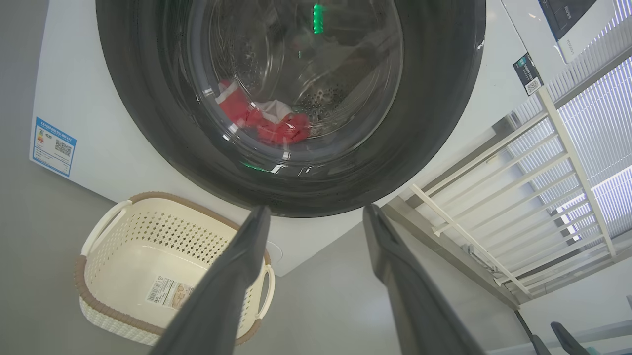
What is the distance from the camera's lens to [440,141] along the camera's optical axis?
1.133ft

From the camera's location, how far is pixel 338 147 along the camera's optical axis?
1.348 ft

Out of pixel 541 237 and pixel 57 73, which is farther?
pixel 541 237

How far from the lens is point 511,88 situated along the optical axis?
1.142 ft

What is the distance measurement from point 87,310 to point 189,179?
21.5cm

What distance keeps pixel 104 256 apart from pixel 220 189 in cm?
22.8

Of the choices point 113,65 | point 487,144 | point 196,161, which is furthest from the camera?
point 487,144

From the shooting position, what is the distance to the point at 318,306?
679 millimetres

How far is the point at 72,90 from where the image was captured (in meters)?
0.344

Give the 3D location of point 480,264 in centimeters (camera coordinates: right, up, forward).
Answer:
(124.2, -69.9, 177.6)

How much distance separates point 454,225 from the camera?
163.1 cm

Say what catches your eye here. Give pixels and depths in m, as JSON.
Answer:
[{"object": "white railing", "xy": [494, 197], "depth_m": 1.488}]

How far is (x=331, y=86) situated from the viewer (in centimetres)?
41.0

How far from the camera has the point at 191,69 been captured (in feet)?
1.127

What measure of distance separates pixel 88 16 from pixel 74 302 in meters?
0.427

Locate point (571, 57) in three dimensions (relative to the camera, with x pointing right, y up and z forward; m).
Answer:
(0.371, 0.166, 0.324)

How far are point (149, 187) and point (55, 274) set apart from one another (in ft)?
0.642

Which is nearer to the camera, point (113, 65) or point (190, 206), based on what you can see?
point (113, 65)
